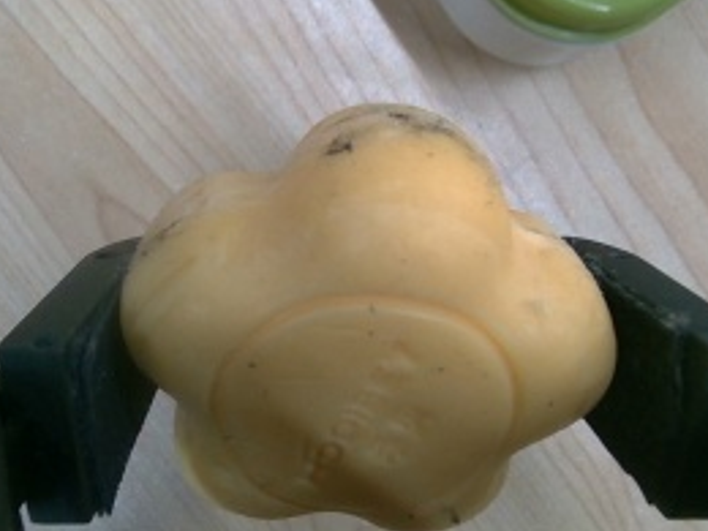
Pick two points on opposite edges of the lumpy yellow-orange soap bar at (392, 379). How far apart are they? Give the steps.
Physical span ~ 4.8 cm
Endpoints: (287, 165), (462, 522)
Span in pixels = sqrt((462 - 287)**2 + (522 - 165)**2) = 398 px
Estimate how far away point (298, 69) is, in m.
0.129
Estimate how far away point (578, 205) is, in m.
0.136
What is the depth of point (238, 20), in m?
0.128
